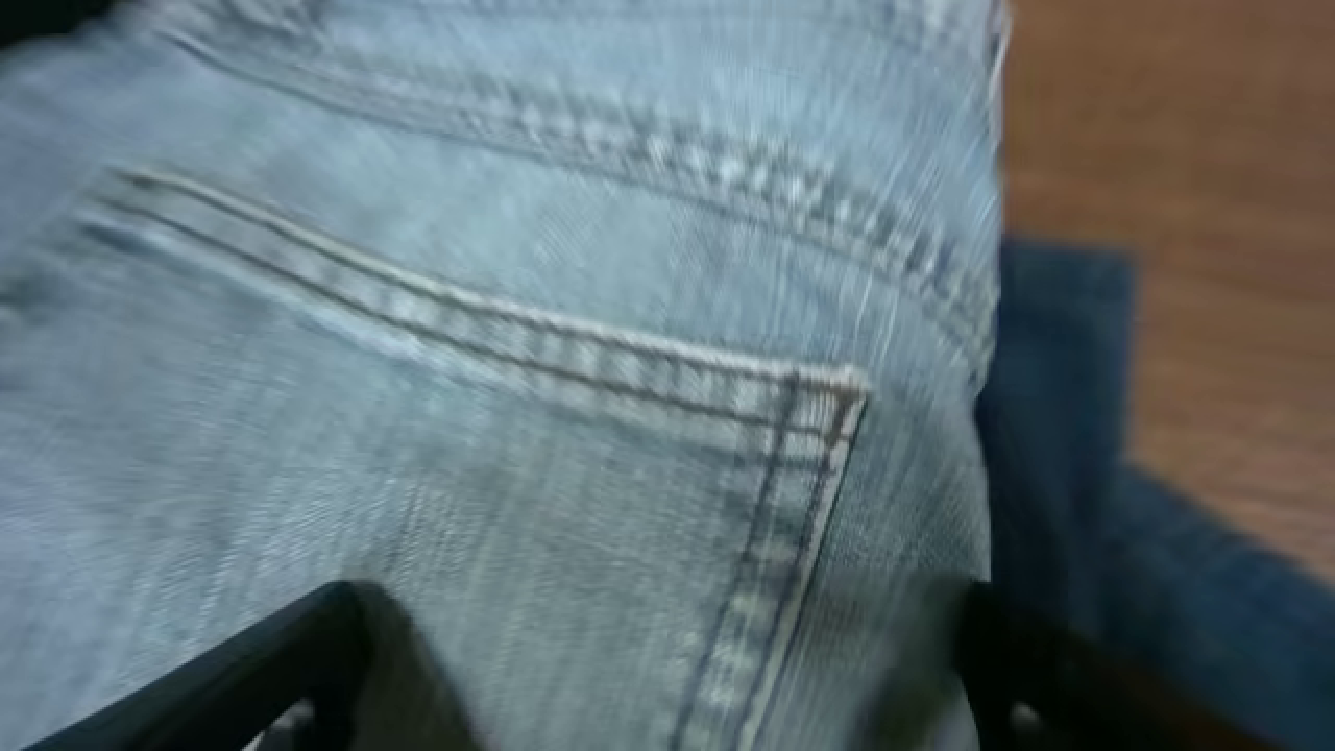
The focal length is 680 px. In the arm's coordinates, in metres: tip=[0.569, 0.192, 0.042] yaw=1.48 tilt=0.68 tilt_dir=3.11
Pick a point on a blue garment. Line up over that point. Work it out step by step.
Blue garment: at (1119, 562)
Where the gripper would land: (663, 616)
Offset right in the picture ≈ 0.092 m
Offset up in the picture ≈ 0.006 m
Picture right, in the arm's axes = (cos(yaw), sin(yaw)) = (cos(1.48), sin(1.48)) = (0.091, 0.996)
Picture up, in the arm's axes = (-sin(yaw), cos(yaw)) = (-0.996, 0.091)
Move = offset right × picture right + offset up × picture up = 0.092 × (0.091, 0.996) + 0.006 × (-0.996, 0.091) = (0.002, 0.092) m
New position = tip + move = (0.569, 0.192) + (0.002, 0.092) = (0.571, 0.284) m
Length of the move = √(0.002² + 0.092²) = 0.092 m
Lined up already (within 0.02 m)? 0.092 ≥ 0.02, so no
